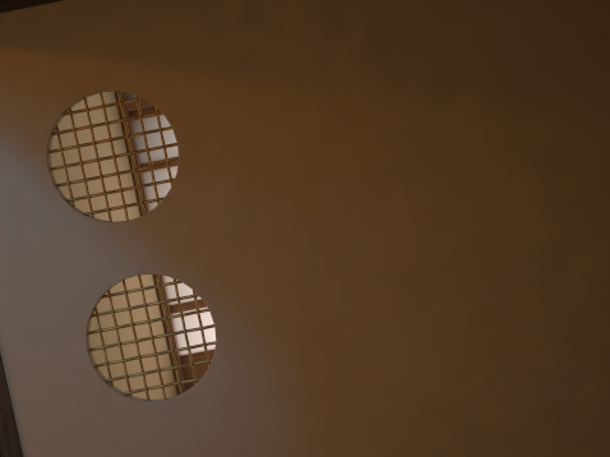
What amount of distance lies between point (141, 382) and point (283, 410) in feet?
9.97

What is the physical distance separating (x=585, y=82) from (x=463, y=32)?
1.36 ft

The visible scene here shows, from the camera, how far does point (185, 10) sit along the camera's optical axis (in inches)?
142

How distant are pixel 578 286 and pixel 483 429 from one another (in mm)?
556

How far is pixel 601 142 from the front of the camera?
3623 millimetres

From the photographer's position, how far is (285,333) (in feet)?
12.0

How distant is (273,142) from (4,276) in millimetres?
971

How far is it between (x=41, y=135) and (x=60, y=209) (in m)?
0.24

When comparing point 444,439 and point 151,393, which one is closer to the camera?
point 444,439

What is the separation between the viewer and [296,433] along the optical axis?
366cm

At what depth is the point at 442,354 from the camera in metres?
3.65

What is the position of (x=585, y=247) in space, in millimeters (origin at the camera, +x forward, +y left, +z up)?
(3638, -899, -60)

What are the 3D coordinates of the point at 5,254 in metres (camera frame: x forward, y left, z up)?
(3.64, 0.97, -0.09)

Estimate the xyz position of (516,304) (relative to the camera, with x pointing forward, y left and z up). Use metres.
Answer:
(3.65, -0.68, -0.25)

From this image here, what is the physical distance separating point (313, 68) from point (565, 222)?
95 centimetres

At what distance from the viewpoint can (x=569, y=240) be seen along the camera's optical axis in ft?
11.9

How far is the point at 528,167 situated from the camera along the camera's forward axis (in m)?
3.63

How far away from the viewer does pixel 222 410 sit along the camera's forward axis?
366cm

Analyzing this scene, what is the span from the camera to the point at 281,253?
3641 millimetres

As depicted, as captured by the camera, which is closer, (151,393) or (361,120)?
(361,120)
